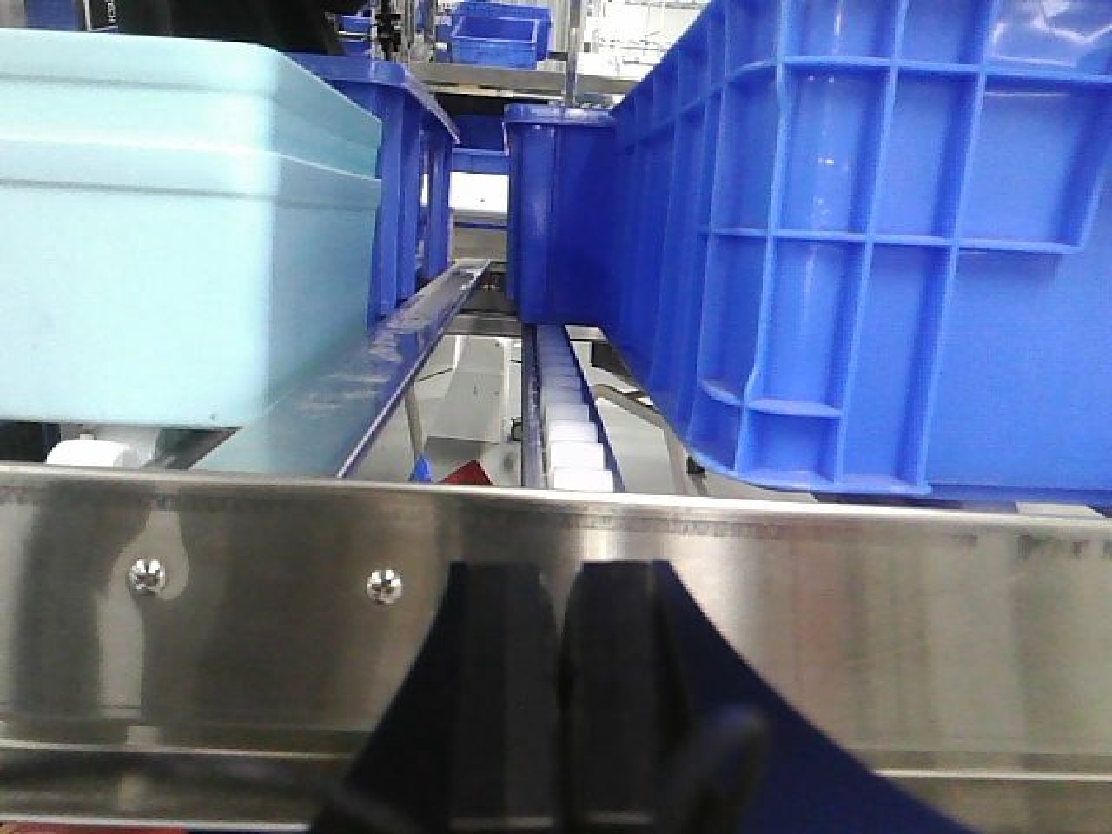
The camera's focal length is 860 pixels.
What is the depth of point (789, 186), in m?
0.258
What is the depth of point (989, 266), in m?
0.263
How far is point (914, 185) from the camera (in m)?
0.256
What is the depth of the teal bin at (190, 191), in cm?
28.1
